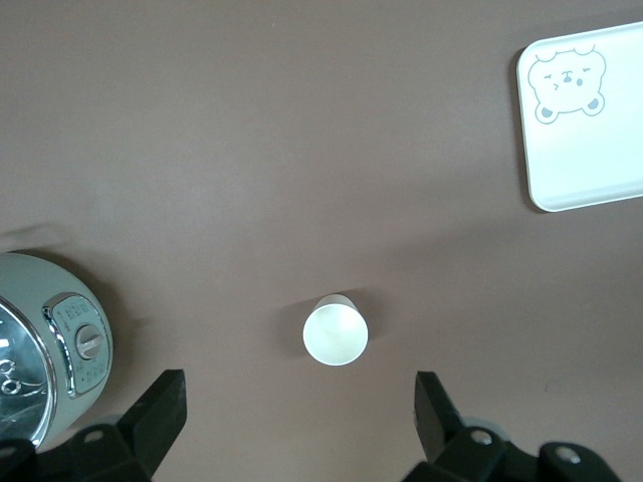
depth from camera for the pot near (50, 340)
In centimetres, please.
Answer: 41.4 cm
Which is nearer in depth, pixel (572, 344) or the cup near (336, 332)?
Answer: the cup near (336, 332)
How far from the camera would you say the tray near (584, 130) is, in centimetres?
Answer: 51.6 cm
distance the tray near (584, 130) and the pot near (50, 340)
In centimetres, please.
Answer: 69.8 cm
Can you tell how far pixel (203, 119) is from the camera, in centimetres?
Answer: 50.7 cm
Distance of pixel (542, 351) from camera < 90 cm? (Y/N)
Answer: Y
